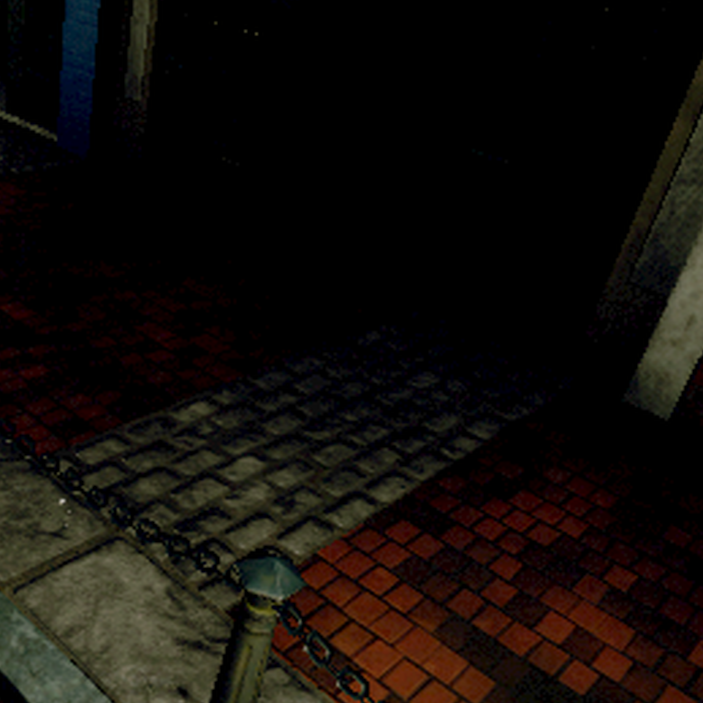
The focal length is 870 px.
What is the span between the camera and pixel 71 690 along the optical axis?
9.52 feet

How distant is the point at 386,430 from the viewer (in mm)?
5086

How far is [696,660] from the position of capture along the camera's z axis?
4031 millimetres

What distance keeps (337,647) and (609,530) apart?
1.83 metres

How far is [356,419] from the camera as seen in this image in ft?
16.8

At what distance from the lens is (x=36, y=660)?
2.97m

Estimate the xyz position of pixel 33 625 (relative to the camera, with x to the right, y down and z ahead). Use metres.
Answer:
(-1.22, 1.06, 3.11)

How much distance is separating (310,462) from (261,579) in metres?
2.08

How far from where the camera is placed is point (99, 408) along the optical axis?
15.1ft

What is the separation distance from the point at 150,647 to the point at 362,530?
134 centimetres

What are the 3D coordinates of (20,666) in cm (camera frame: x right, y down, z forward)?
(-121, 116, 292)

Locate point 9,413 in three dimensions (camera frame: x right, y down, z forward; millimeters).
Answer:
(-1831, 340, 4342)

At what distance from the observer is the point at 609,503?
499 cm

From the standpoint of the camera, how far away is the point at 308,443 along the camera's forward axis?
4759 mm

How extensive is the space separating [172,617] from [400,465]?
5.79 ft

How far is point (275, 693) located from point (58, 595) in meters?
0.94

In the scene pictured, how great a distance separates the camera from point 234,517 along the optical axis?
13.2 ft
